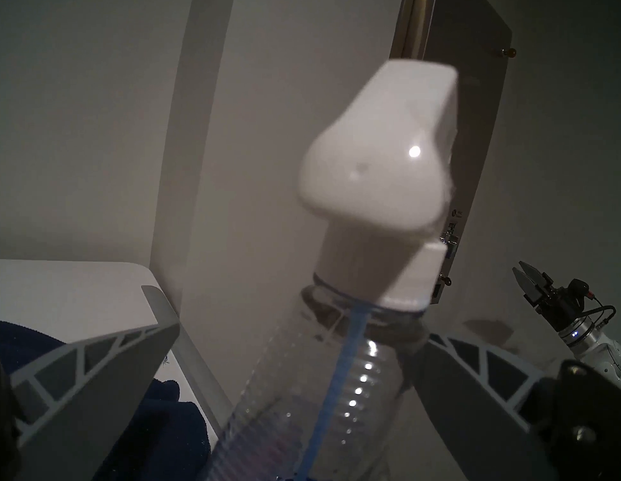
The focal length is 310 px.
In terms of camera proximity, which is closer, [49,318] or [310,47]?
[49,318]

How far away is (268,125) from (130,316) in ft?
1.094

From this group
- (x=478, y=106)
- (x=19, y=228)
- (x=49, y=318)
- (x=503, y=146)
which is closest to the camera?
(x=49, y=318)

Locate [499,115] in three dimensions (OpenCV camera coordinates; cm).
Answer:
(50.7, -33.1, 79.6)

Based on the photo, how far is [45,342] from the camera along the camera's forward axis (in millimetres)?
192

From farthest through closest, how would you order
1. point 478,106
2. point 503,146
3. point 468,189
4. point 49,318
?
point 503,146
point 468,189
point 478,106
point 49,318

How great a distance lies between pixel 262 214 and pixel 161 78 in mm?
336

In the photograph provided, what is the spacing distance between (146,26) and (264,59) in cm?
28.4

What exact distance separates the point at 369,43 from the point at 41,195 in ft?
2.059

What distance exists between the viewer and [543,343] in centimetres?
79.4

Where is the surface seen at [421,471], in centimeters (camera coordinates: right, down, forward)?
(40.1, 80.9, 99.7)

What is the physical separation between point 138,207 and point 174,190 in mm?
145

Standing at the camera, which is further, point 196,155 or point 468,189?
point 468,189

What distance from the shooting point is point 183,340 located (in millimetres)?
373

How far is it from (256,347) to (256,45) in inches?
18.67

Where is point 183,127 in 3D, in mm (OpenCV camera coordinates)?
(-199, -181, 469)

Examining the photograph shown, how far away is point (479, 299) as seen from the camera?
94.2cm

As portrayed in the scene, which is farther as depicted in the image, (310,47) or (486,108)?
(486,108)

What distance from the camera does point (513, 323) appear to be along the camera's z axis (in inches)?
33.92

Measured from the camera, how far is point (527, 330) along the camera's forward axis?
832mm

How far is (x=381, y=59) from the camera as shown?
1.661 ft

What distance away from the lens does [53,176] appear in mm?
475

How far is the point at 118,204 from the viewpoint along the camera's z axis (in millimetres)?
550
